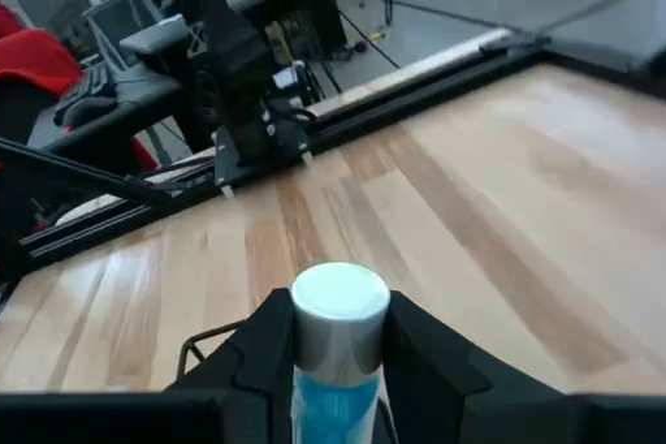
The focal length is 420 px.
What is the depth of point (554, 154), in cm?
36.7
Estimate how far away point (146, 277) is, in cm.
44.8
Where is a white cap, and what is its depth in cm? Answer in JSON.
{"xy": [338, 291], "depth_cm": 9.5}
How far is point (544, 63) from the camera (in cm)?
50.7
